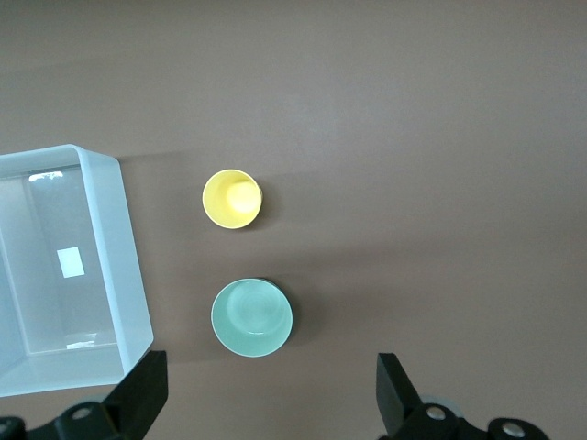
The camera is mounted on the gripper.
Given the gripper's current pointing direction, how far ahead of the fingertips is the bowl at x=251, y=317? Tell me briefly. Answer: That'd be 39.3 cm.
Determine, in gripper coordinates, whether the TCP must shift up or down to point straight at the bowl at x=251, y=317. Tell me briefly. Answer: Go down.
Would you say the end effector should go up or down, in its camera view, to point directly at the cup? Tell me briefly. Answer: Camera frame says up.
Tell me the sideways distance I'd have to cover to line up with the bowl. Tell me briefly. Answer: From here, 6.2 cm left.
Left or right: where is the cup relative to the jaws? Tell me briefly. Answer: Left, no doubt.
